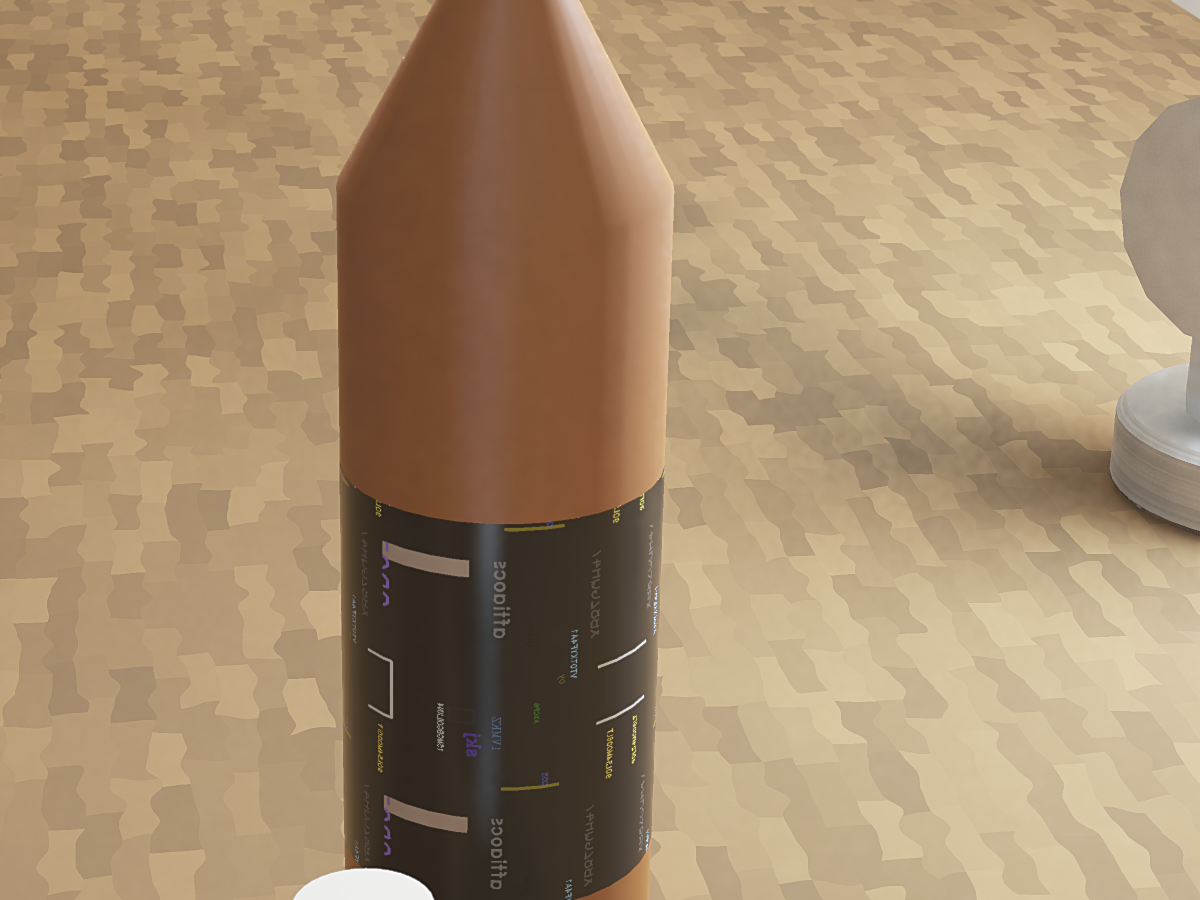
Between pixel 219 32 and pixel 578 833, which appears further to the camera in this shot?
pixel 219 32

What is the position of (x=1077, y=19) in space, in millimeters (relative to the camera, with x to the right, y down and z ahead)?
(334, -301, 1911)

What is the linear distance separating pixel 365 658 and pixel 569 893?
86 mm

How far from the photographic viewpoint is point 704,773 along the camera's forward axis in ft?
2.956

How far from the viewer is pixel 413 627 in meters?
0.719

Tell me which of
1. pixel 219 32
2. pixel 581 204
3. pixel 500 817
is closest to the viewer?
pixel 581 204

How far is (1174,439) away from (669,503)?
0.667 ft

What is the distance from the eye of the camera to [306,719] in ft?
3.047

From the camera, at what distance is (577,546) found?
710mm

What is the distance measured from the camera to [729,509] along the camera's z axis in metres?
1.103

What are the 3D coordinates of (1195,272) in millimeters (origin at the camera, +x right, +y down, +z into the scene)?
(233, -69, 1069)

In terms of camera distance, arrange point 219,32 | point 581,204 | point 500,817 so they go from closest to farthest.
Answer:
point 581,204 < point 500,817 < point 219,32

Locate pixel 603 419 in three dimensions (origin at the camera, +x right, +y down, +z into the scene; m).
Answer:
(0.001, -0.008, 0.701)

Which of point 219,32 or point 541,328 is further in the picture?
point 219,32

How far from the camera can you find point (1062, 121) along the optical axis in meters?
1.661

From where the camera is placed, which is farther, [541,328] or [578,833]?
[578,833]

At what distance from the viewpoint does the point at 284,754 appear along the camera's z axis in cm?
90.6

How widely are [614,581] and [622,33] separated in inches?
45.76

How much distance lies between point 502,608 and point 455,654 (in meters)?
0.019

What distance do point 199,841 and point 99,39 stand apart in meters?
1.036

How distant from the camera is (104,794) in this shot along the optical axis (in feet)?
2.882

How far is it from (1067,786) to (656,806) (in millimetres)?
137

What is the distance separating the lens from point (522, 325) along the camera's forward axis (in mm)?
682
